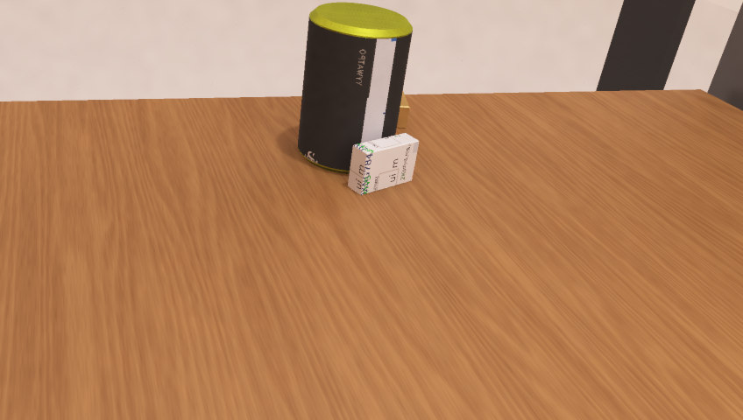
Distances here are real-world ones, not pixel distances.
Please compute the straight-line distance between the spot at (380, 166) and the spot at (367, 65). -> about 0.071 m
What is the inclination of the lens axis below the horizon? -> about 30°
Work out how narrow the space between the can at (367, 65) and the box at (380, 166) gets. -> about 0.006 m
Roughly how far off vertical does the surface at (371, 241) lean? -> about 90°
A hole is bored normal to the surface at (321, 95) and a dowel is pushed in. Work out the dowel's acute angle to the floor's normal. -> about 90°
